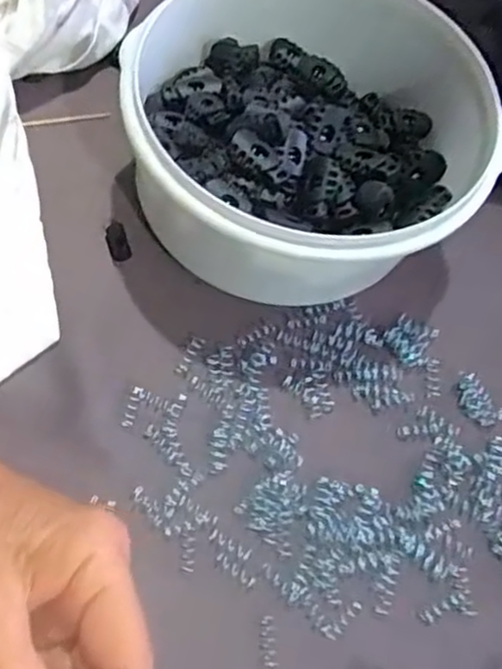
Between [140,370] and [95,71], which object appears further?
[95,71]

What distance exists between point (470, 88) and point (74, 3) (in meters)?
0.207

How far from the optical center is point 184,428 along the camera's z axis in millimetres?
300

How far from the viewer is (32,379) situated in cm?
29.2

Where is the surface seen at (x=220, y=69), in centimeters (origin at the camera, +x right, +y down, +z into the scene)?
(-1.7, -13.4, 34.0)

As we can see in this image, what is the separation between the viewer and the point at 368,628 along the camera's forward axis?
0.284 metres

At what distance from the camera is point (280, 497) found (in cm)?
29.5

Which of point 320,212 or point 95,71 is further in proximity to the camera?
point 95,71

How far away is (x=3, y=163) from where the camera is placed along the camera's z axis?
32.2 cm

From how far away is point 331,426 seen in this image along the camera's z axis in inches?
12.49

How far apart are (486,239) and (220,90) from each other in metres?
0.161

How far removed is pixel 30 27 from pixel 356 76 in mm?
172

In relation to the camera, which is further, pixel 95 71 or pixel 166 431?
pixel 95 71

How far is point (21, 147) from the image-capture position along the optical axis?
333mm

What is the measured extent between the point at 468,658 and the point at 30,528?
186mm

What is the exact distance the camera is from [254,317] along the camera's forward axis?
0.331 m

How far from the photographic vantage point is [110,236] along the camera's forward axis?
0.327m

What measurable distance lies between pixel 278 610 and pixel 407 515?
0.227 feet

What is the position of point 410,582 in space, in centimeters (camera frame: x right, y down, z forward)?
(6.2, 10.1, 29.4)

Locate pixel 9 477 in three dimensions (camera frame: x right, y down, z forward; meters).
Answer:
(-0.085, 0.050, 0.223)

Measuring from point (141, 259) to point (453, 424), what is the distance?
165mm
